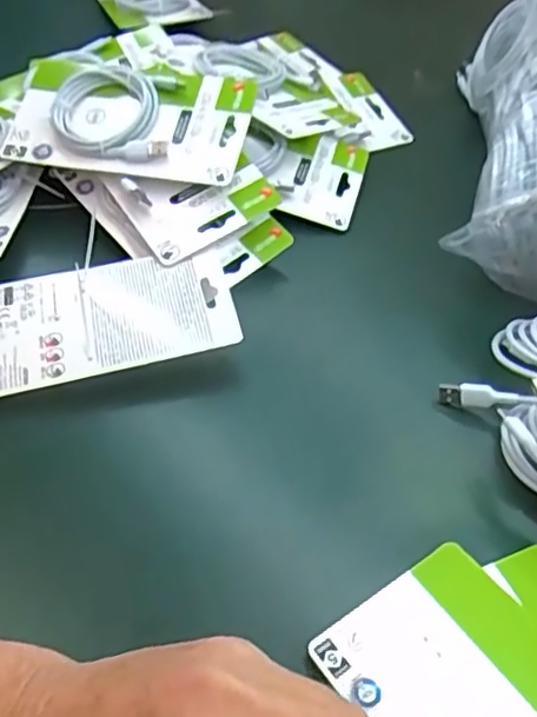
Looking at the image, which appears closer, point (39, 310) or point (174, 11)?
point (39, 310)

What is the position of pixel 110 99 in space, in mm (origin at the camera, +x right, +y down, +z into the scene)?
(-120, -196, 540)

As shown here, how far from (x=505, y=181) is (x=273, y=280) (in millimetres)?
177

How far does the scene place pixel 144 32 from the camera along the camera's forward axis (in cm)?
67.4

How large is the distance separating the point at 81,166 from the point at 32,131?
5.1 cm

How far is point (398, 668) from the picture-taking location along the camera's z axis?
1.081 ft

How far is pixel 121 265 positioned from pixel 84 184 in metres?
0.096

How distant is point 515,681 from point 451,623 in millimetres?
37

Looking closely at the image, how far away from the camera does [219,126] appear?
520mm

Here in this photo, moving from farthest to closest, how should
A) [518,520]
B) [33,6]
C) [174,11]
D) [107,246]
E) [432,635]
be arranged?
[33,6] > [174,11] > [107,246] > [518,520] > [432,635]

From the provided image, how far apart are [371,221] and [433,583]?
29.8 cm

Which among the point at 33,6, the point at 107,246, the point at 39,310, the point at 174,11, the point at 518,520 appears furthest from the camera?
the point at 33,6

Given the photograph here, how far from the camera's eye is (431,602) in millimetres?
351

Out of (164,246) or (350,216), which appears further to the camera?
(350,216)

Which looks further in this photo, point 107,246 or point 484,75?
point 484,75

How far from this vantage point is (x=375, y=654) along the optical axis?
334 millimetres

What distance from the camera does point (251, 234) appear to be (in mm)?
518

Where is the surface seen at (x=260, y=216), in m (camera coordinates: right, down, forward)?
(-0.005, -0.102, 0.511)

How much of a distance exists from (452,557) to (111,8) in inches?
25.75

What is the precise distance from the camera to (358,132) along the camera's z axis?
1.974ft

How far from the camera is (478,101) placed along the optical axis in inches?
23.95

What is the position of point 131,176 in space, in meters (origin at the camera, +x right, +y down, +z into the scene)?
(-0.098, -0.131, 0.511)

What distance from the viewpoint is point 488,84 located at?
582 mm
